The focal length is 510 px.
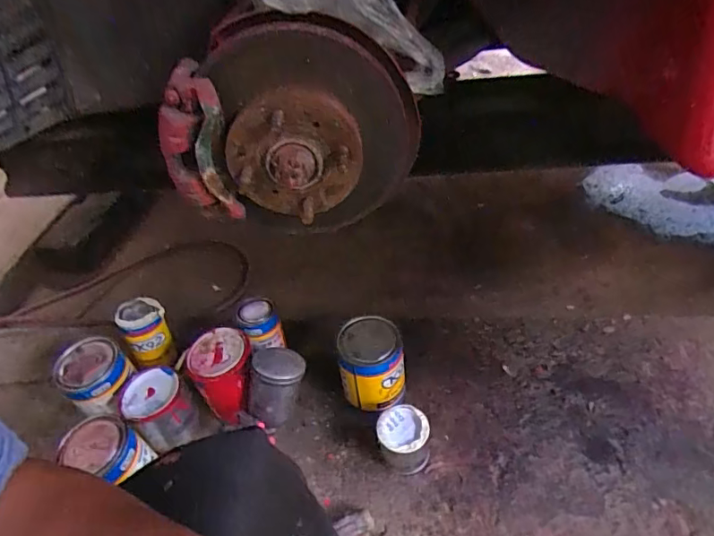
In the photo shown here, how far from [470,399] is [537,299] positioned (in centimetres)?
52.1

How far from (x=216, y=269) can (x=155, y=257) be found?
0.637ft

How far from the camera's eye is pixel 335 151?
0.506 metres

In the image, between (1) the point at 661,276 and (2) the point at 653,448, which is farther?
(1) the point at 661,276

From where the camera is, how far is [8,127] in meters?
0.664

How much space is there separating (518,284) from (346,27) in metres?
1.002

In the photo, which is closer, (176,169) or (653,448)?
(176,169)

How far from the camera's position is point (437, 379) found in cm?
90.3

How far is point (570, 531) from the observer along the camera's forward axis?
70.6cm

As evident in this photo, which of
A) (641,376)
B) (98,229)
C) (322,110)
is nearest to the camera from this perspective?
(322,110)

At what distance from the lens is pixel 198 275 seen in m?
1.446

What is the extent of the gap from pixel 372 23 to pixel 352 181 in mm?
149

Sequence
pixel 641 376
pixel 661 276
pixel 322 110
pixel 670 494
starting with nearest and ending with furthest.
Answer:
pixel 322 110 → pixel 670 494 → pixel 641 376 → pixel 661 276

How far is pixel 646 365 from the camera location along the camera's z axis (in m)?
0.897

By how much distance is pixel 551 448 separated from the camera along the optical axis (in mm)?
794

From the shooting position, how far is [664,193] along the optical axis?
155.8 cm

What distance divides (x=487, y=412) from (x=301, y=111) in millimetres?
600

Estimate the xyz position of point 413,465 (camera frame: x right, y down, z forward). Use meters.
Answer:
(0.087, 0.304, 0.785)

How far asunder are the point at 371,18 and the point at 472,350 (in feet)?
2.166

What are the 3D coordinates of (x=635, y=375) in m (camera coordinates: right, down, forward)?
(0.482, 0.185, 0.882)

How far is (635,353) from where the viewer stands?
0.918 metres

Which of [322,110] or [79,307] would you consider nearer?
[322,110]

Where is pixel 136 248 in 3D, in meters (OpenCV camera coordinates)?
(-0.639, -0.056, 1.477)
